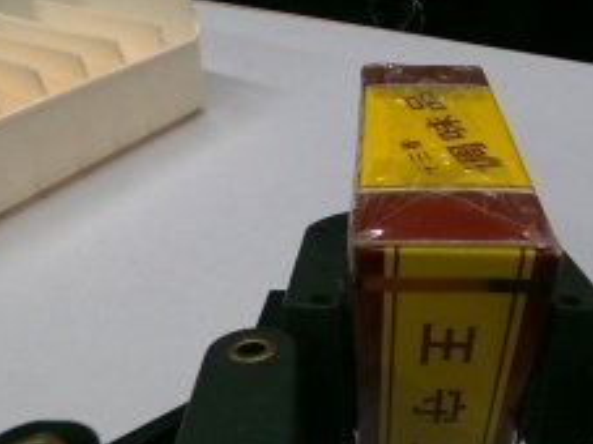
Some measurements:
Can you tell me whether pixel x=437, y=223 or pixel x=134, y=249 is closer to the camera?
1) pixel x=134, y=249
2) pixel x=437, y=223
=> 2) pixel x=437, y=223
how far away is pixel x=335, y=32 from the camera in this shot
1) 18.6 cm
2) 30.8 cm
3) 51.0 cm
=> 3) 51.0 cm
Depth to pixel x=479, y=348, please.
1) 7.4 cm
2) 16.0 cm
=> 1) 7.4 cm
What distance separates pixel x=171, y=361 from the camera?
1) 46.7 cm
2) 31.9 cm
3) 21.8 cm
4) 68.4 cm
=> 3) 21.8 cm
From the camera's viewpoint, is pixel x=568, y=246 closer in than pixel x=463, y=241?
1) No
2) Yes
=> 1) No
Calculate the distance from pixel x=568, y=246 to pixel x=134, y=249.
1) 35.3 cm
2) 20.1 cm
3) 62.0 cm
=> 2) 20.1 cm
